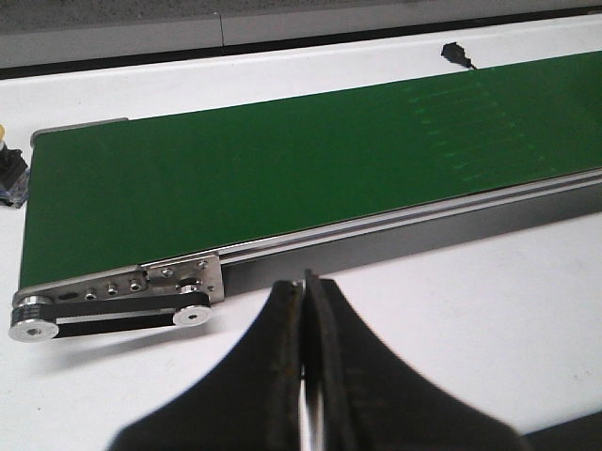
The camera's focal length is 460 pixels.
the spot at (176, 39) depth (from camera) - 0.571 m
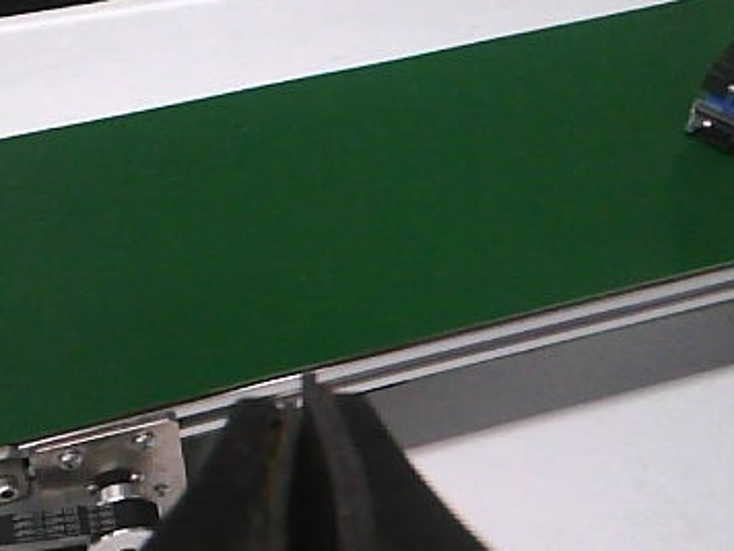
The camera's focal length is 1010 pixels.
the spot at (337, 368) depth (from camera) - 0.357 m
